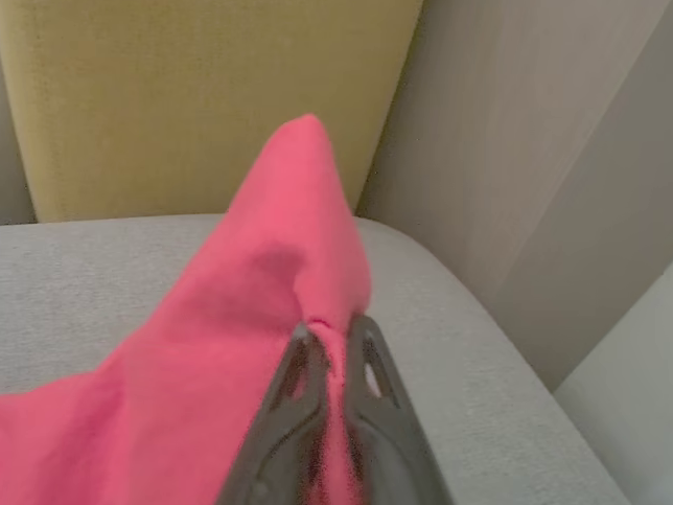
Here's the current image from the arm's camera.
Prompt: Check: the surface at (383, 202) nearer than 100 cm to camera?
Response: yes

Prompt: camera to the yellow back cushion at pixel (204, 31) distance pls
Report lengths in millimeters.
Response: approximately 355 mm

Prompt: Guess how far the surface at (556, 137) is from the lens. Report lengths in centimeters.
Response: approximately 36.1 cm

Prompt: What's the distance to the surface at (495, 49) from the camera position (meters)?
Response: approximately 0.396 m

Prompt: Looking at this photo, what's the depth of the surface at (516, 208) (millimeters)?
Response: approximately 394 mm

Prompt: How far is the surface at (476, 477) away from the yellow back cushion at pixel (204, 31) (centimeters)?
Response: approximately 32.2 cm

